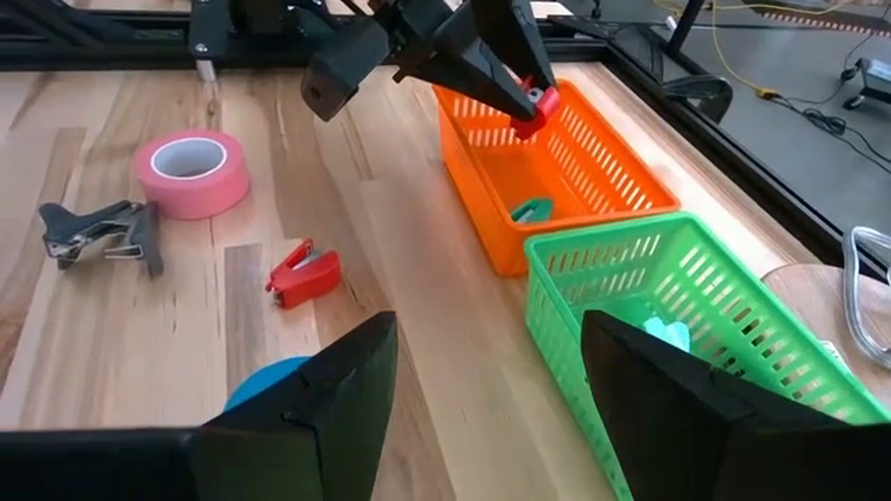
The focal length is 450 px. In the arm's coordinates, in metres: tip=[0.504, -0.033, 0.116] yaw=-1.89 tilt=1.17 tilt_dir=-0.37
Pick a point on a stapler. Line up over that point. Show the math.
Stapler: pixel (125, 221)
Where the gripper would land: (452, 495)
Error right in the picture ≈ -0.185 m
Error up in the picture ≈ 0.124 m
Picture right, in the arm's axes = (cos(yaw), sin(yaw)) = (cos(-1.89), sin(-1.89)) = (-0.314, -0.949)
Picture up, in the arm's axes = (-sin(yaw), cos(yaw)) = (0.949, -0.314)
Move = error right · picture right + error up · picture up = -0.185 · (-0.314, -0.949) + 0.124 · (0.949, -0.314) = (0.176, 0.137) m
New position = tip + move = (0.504, -0.033) + (0.176, 0.137) = (0.680, 0.104) m
Distance to move = √(0.176² + 0.137²) = 0.223 m
Lined up already (within 0.02 m)? 0.223 ≥ 0.02, so no
